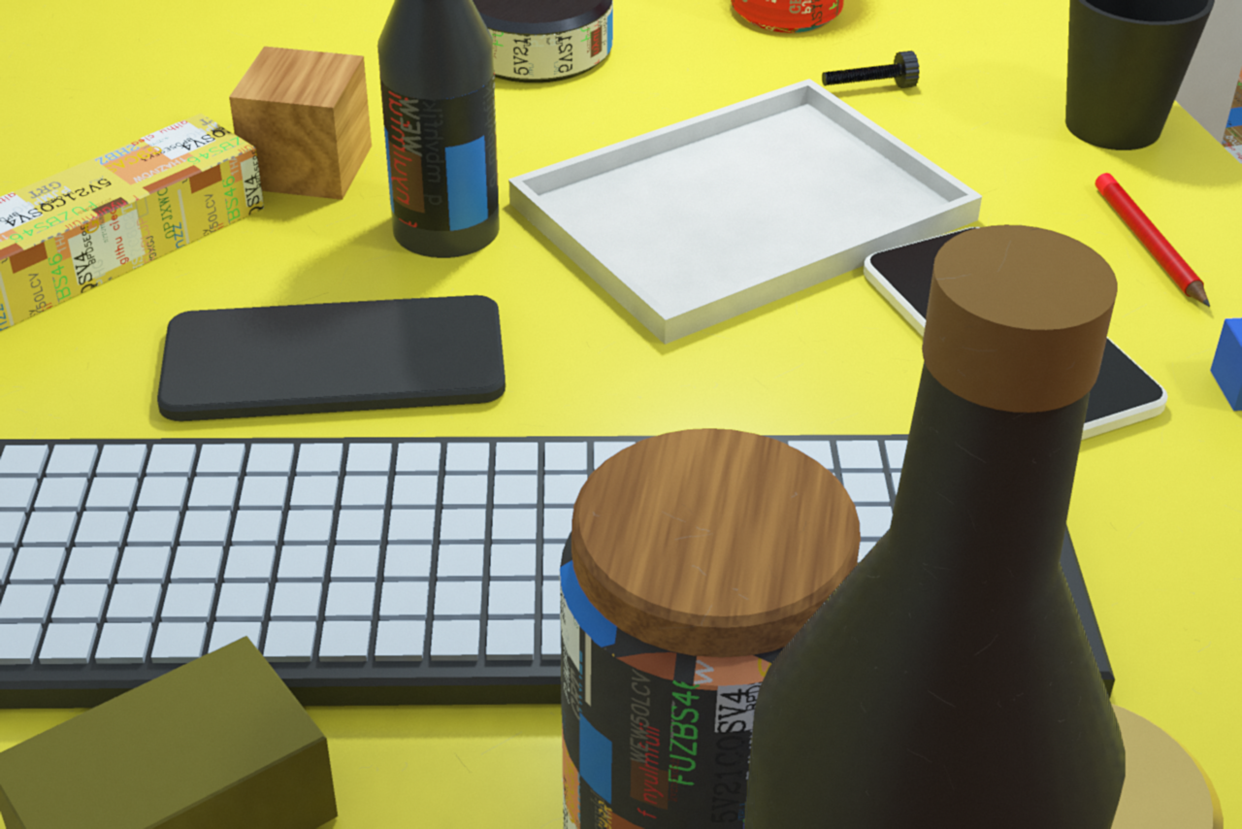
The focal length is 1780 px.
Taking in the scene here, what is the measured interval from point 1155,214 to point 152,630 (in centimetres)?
51.1

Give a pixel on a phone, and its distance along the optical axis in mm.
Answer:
(331,358), 749 mm

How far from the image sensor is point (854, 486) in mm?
678

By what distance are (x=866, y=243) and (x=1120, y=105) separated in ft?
0.555

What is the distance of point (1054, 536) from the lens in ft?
1.041

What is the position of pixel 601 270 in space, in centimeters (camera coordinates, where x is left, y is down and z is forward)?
(0.9, -6.5, 80.0)

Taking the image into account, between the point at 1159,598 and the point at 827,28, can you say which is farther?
the point at 827,28

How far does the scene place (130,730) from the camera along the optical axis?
55.2cm

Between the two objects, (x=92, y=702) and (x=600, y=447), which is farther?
(x=600, y=447)

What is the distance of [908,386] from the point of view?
752 mm

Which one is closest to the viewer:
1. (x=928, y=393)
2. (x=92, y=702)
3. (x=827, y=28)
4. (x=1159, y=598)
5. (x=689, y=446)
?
(x=928, y=393)

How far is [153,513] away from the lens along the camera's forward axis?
2.172 feet

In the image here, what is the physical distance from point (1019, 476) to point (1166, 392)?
1.566 ft

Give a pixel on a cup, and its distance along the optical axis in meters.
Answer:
[1127, 67], 0.865 meters

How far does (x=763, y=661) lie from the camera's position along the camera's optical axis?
1.506 ft

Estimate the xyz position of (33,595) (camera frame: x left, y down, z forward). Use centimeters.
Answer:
(20.7, 6.4, 62.9)

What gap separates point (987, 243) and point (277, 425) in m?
0.473

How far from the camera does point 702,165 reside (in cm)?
88.0

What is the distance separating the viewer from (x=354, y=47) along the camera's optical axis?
3.199ft
